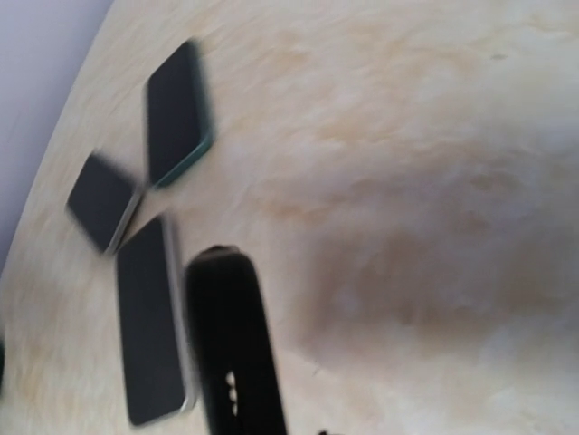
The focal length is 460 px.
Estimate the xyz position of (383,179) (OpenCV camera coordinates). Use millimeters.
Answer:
(51, -20, 238)

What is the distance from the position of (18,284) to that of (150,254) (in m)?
0.318

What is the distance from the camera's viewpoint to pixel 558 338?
0.161 m

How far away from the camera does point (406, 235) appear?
219 mm

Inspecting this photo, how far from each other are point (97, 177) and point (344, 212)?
0.980 ft

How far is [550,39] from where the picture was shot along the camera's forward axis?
19.8 cm

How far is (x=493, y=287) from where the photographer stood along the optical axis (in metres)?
0.184

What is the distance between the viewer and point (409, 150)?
233 millimetres

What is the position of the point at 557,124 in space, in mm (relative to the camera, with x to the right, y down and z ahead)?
(122, -42, 186)

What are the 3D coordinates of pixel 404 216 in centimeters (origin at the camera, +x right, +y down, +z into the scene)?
(5.9, -0.1, 22.3)

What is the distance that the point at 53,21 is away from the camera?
2.054 feet

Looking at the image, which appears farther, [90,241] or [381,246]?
[90,241]

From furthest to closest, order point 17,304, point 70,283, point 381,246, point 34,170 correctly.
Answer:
point 34,170 > point 17,304 > point 70,283 > point 381,246

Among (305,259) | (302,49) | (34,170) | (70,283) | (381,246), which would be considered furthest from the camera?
(34,170)

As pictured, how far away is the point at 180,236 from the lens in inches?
13.20

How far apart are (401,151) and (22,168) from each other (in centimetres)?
60.4

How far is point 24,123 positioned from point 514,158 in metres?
0.662

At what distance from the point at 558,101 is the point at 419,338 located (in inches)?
4.91

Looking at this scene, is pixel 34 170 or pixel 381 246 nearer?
pixel 381 246

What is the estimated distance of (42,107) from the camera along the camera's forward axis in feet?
2.100

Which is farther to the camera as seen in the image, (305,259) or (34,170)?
(34,170)

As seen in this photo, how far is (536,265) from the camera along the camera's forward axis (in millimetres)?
175

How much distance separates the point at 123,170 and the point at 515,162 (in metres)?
0.348
